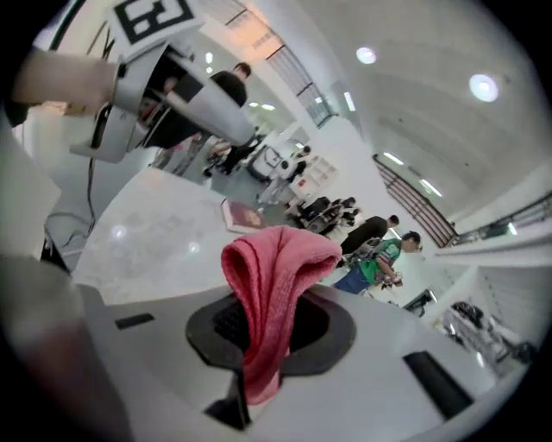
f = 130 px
What's the z-distance of pixel 352,150 from the camera, in m? No need to be exact. Answer: About 3.1 meters
Tell which is farther away: pixel 185,185 or pixel 291,206. Answer: Pixel 291,206
Using depth, how far is pixel 326,125 from pixel 291,206, in m? No need to be exact. Answer: About 2.9 meters
What depth does the camera see pixel 326,125 at, in m? No need to be exact. Answer: About 3.6 meters
I'm wondering how far pixel 352,150 is from pixel 235,270. I need it in m. No need to be exact. Answer: About 4.1 meters
